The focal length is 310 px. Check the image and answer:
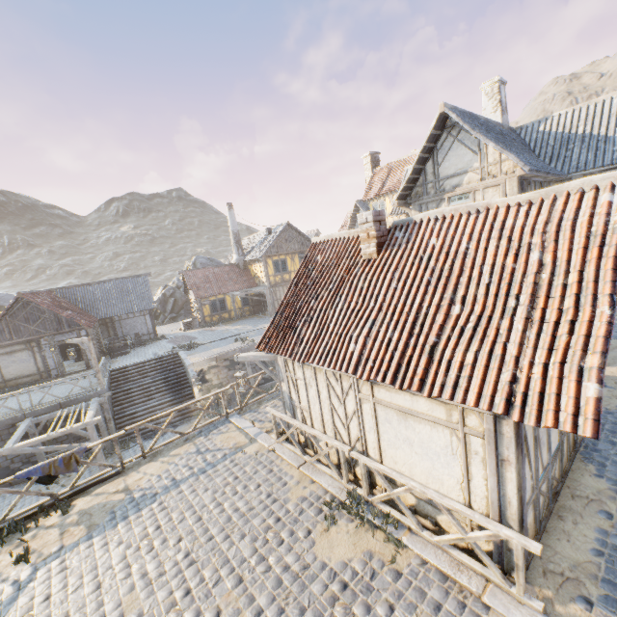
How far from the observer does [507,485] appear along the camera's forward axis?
4.67 m

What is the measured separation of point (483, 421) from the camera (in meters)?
4.68

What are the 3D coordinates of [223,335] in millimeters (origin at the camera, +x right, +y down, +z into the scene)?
(-7186, 2233, 25984)

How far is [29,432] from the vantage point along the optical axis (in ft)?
49.1

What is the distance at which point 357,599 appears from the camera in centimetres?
500

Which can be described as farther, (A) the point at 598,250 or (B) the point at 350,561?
(B) the point at 350,561

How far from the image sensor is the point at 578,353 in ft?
13.4

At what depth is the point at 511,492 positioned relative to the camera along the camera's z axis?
4.65 meters

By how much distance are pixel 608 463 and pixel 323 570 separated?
262 inches

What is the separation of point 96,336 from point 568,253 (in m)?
27.3

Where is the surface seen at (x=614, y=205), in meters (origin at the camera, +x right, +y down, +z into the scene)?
(4.80, -1.61, 4.84)

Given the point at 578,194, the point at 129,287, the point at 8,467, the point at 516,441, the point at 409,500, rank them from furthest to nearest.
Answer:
the point at 129,287, the point at 8,467, the point at 409,500, the point at 578,194, the point at 516,441

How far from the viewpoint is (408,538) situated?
5816 mm

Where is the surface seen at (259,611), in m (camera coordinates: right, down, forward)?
(-0.80, 4.96, 5.05)

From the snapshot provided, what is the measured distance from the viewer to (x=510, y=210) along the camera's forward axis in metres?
6.10

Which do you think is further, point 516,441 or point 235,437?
point 235,437

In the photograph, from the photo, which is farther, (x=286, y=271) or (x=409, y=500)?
(x=286, y=271)

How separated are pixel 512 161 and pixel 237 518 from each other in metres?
13.6

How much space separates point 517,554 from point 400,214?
680 inches

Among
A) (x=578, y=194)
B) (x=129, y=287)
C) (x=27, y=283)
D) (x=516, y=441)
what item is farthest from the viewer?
(x=27, y=283)

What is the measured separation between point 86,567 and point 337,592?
5.26 meters

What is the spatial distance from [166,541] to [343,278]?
7336mm

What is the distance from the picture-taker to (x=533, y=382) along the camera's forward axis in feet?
14.1
